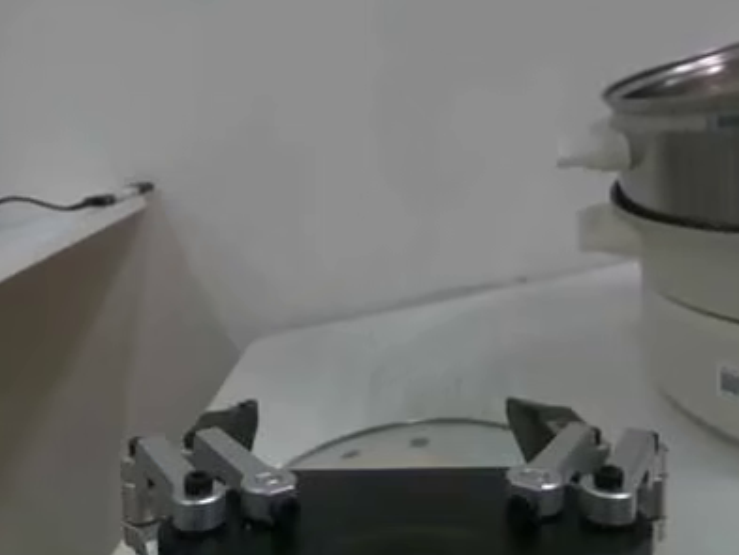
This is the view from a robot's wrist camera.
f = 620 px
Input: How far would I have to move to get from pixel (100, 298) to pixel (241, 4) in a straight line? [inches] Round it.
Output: 17 in
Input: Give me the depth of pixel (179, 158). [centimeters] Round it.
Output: 75 cm
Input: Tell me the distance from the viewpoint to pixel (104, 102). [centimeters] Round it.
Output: 73 cm
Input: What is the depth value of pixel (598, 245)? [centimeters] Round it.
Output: 43 cm
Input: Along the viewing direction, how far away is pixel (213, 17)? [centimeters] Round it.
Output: 69 cm
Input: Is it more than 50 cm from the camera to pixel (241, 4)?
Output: yes
